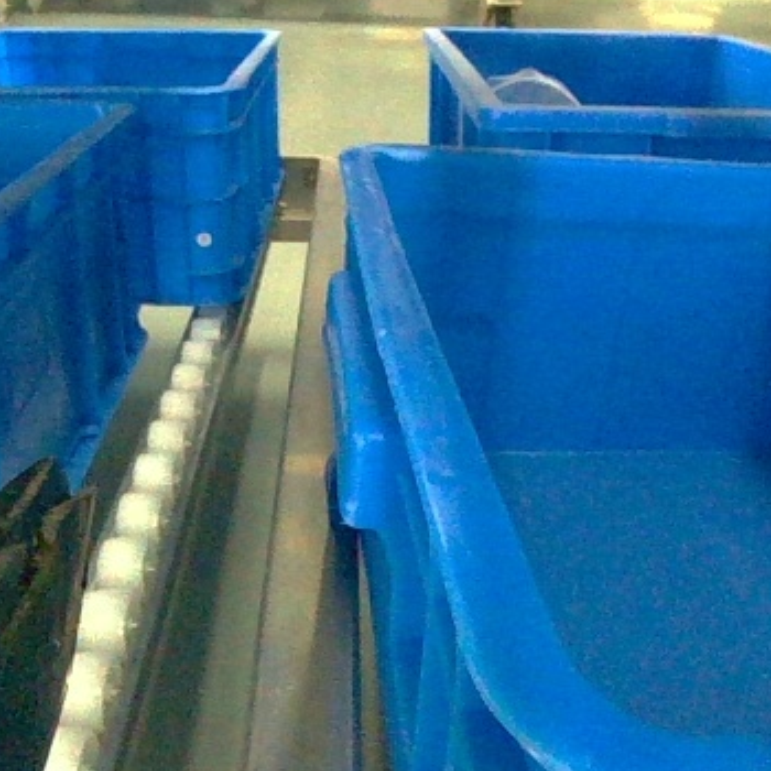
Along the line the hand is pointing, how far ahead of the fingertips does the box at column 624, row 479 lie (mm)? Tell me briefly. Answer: 269 mm or so.
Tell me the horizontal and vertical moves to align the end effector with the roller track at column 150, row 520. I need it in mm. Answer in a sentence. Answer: Shift it 125 mm to the left and 264 mm down.
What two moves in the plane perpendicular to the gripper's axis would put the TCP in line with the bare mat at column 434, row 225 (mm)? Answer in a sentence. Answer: I'd need a view that shows the bare mat, and this one doesn't.
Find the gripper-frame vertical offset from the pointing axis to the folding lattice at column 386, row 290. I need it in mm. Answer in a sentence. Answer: This image doesn't seem to have a folding lattice in it.
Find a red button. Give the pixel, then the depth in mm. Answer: This photo doesn't show any red button.
